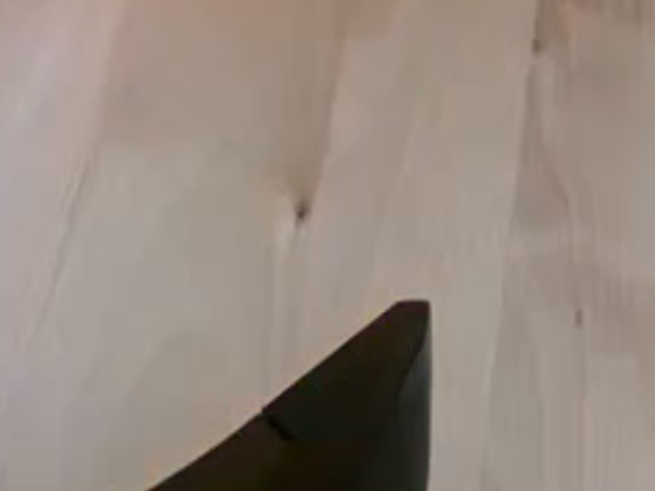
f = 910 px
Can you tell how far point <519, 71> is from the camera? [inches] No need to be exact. 9in
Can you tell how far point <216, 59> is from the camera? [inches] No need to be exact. 8in
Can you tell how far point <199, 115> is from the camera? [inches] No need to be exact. 8in
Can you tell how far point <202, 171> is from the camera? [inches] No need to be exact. 8in
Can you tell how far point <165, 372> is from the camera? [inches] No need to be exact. 7in
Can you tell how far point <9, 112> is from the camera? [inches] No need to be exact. 8in
